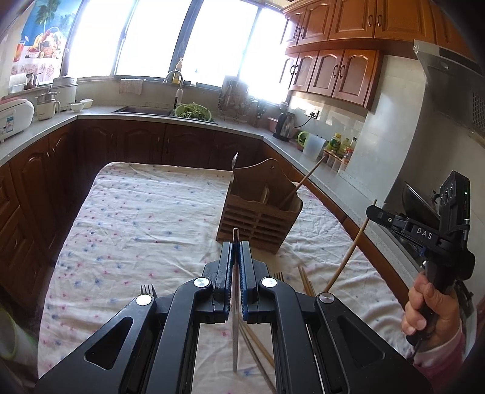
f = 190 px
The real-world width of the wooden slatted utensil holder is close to 145 millimeters.
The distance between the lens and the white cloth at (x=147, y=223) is 376 millimeters.
